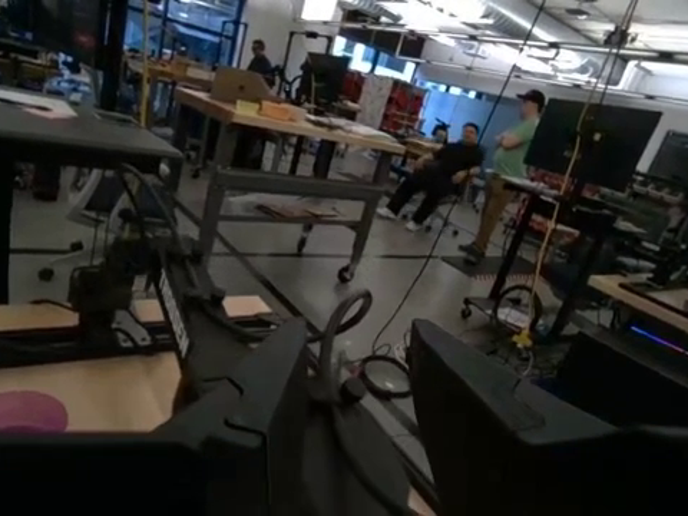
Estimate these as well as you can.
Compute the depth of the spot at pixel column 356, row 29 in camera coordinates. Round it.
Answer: About 5.5m from the camera.
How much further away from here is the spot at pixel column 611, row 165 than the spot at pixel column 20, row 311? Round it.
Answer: I'd say 1.8m.
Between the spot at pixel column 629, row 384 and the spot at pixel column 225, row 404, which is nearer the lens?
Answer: The spot at pixel column 225, row 404, by the look of it.
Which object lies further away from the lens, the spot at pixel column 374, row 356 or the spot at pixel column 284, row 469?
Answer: The spot at pixel column 374, row 356 is further.
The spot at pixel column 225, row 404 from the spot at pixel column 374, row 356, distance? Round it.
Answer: About 2.3m, straight-line.
